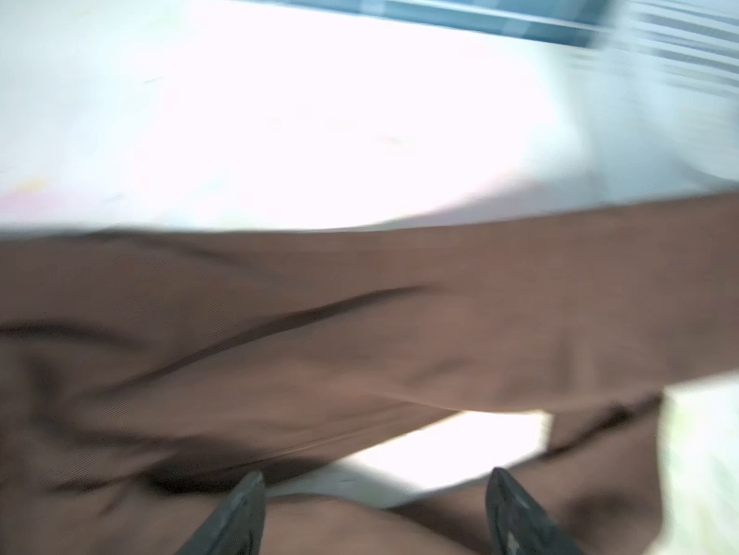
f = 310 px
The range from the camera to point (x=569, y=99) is 0.45 m.
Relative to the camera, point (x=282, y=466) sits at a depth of 0.24 m.
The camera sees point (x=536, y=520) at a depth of 0.07 m.
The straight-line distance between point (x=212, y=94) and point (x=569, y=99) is 0.46 m.
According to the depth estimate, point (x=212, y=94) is 0.34 m from the camera.
